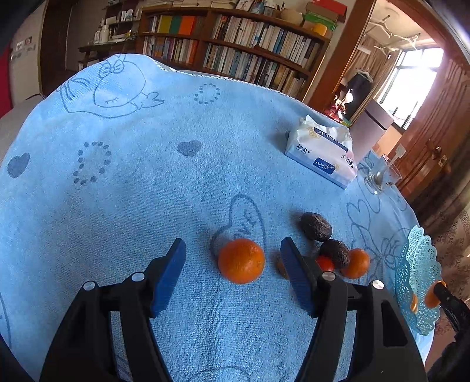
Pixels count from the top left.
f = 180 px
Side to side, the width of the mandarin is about 0.038 meters.
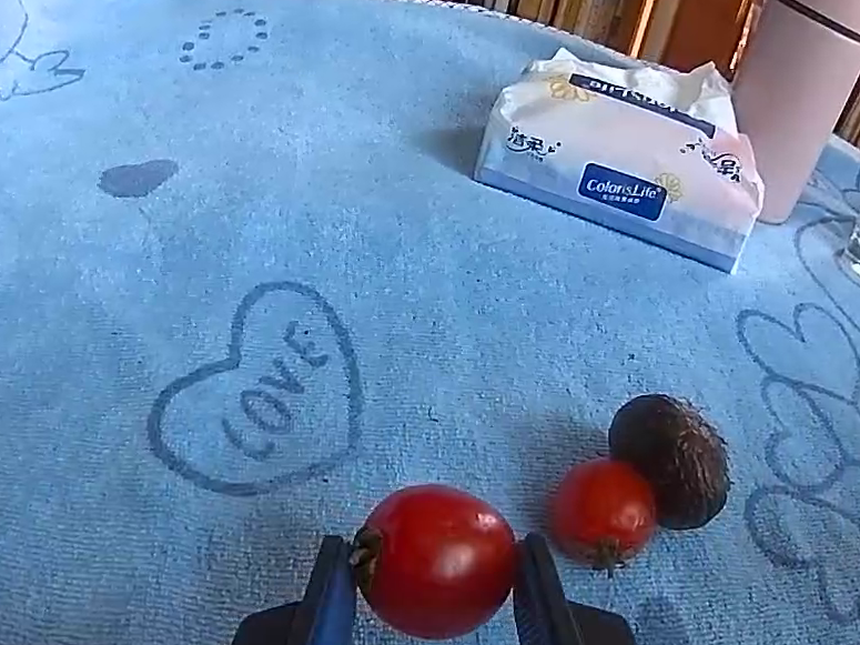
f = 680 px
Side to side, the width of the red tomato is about 0.028 meters.
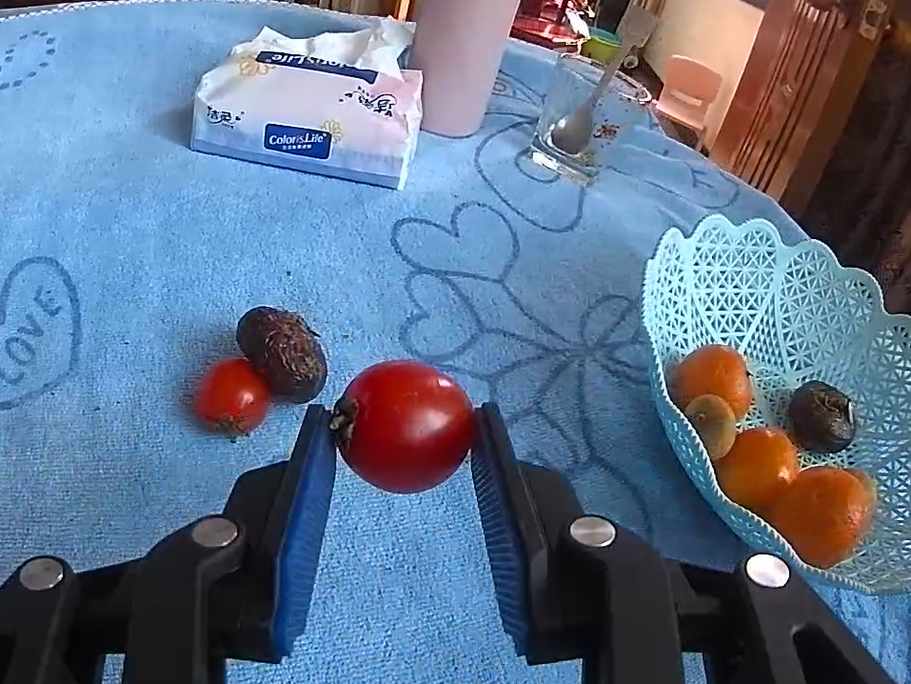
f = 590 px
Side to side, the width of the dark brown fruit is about 0.024 meters.
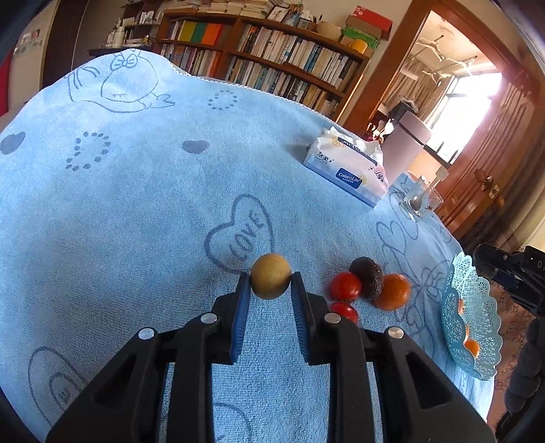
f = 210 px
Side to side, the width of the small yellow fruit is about 0.023 meters.
